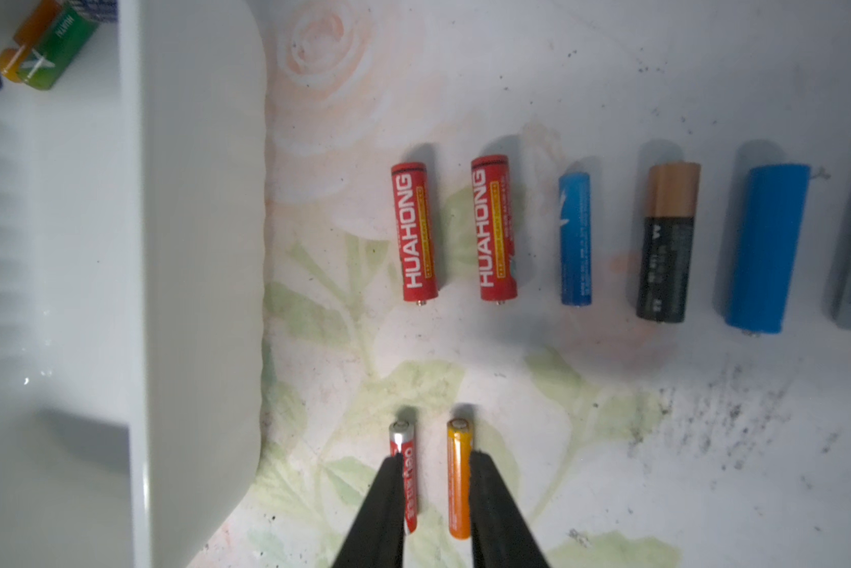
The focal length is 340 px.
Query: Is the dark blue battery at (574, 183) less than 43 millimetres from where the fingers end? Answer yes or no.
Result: no
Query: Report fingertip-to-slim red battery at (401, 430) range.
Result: 46 millimetres
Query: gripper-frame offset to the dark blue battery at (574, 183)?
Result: right by 50 millimetres, then up by 60 millimetres, then forward by 54 millimetres
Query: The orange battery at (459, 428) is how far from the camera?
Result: 134 millimetres
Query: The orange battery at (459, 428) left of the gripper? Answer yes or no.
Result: no
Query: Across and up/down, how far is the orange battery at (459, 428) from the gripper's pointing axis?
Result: right by 13 millimetres, then down by 24 millimetres
